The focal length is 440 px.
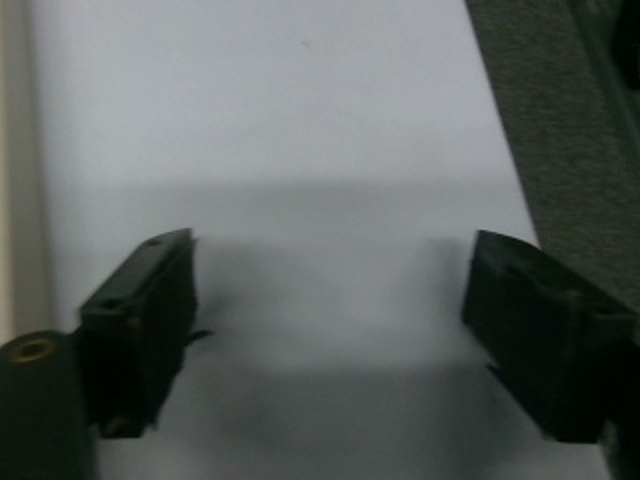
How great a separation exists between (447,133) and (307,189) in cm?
4.8

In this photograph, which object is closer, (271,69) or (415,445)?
(415,445)

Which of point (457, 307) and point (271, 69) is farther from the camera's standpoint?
point (271, 69)

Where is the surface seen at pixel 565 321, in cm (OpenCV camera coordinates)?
(3.7, 1.2, 6.8)

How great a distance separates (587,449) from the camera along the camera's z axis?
3.86 inches

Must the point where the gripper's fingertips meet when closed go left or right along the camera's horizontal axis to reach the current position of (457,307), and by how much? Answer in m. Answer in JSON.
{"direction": "right", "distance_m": 0.035}

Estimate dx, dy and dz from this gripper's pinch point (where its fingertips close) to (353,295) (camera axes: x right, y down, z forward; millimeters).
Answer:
(8, 8, 1)

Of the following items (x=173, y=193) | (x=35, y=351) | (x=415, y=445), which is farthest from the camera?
(x=173, y=193)

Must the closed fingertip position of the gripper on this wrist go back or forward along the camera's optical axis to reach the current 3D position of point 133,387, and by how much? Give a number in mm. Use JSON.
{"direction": "back", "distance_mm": 47}

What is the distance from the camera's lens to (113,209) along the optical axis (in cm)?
12.0

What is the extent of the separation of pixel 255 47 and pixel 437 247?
0.093 meters

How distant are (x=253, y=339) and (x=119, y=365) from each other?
0.045 meters

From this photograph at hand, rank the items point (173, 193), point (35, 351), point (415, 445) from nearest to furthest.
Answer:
point (35, 351)
point (415, 445)
point (173, 193)

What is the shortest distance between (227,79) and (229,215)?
0.172ft

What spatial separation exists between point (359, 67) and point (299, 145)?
0.039 metres

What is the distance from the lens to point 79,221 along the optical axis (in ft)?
0.387

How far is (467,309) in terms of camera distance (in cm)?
11.1

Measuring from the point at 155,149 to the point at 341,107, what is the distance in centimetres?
6.0

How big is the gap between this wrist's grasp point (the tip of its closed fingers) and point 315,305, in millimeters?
10

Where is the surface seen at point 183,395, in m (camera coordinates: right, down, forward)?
(-0.033, 0.037, 0.102)

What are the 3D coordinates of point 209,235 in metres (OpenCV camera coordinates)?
(-0.031, -0.001, 0.118)

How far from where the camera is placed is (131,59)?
0.146 m

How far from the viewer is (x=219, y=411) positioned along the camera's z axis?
0.100m

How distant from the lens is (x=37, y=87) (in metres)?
0.139

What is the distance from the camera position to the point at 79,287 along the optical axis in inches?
4.34

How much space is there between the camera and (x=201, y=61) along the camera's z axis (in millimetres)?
147

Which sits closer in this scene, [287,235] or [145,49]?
[287,235]
